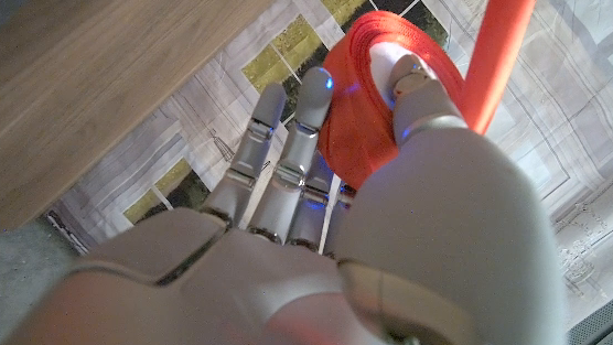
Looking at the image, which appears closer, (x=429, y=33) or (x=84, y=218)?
(x=429, y=33)

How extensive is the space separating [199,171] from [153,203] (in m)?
0.114

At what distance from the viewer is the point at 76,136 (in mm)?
427

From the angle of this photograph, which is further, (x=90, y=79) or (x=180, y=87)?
(x=180, y=87)

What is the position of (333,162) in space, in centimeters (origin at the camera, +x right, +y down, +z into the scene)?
(1.5, -0.5, 12.9)

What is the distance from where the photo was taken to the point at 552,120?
17.20 inches

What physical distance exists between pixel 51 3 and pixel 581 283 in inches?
34.96

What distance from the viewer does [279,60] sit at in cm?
49.0

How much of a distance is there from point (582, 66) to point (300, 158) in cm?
62.9

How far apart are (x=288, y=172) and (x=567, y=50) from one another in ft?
2.039

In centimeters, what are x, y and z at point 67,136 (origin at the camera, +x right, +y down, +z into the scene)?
(-37.2, -5.1, 41.6)

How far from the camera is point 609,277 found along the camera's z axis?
42.7 centimetres

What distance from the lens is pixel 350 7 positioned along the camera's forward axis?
47.8cm

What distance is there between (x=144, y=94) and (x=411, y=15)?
1.646 feet

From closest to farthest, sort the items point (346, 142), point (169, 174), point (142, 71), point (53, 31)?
point (346, 142) < point (53, 31) < point (142, 71) < point (169, 174)

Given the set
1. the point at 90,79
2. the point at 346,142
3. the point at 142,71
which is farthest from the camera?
the point at 142,71

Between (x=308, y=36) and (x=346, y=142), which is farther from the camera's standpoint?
(x=308, y=36)

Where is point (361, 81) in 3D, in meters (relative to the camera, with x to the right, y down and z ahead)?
(0.024, -0.036, 0.106)

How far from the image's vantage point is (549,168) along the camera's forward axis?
44.2 cm

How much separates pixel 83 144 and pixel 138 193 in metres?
0.117

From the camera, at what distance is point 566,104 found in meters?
0.433

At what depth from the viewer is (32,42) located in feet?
0.945

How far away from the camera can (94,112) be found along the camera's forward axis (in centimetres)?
41.5
